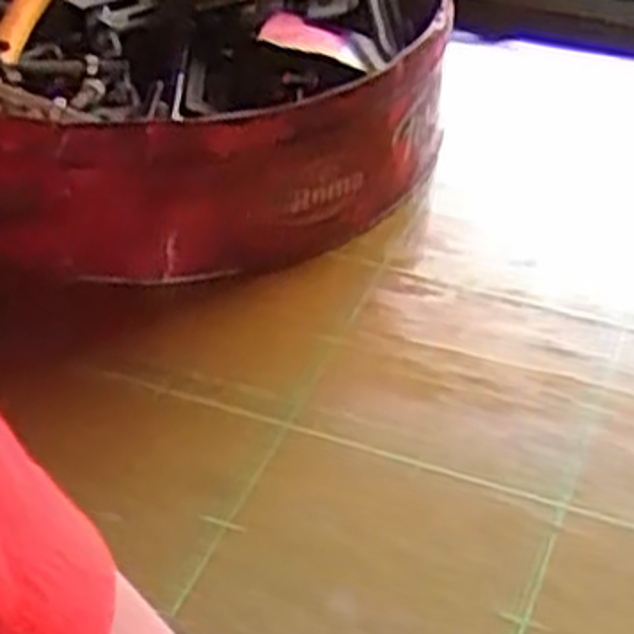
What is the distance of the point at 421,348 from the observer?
1.530 ft

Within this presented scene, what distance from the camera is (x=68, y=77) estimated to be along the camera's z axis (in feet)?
1.739

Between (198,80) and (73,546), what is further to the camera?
(198,80)

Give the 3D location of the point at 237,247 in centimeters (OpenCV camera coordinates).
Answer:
(-3.4, -2.9, 50.8)

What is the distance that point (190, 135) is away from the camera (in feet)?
1.490

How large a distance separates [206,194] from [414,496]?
14.8 cm

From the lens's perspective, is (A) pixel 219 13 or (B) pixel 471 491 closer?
(B) pixel 471 491

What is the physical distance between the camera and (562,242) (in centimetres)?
93.5

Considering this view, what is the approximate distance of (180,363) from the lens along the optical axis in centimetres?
46.8

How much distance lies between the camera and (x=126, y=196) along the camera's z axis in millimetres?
473

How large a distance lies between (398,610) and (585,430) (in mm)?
103

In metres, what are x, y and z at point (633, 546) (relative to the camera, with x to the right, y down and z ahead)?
(0.103, 0.075, 0.395)

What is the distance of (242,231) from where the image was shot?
0.498 m

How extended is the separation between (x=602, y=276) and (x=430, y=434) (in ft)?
1.818

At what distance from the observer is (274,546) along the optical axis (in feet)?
1.294

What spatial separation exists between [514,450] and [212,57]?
0.243 metres

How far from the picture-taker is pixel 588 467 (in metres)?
0.417

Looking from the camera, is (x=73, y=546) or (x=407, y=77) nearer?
(x=73, y=546)

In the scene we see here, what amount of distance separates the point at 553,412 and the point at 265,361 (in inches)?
4.30

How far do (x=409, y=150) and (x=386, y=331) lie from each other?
0.091 m

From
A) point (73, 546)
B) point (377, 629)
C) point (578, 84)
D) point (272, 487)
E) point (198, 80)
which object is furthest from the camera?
point (578, 84)

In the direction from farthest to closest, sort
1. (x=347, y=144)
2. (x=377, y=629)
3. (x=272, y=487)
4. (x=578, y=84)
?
(x=578, y=84)
(x=347, y=144)
(x=272, y=487)
(x=377, y=629)

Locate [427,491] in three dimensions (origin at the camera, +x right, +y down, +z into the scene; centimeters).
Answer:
(3.8, 6.0, 41.5)
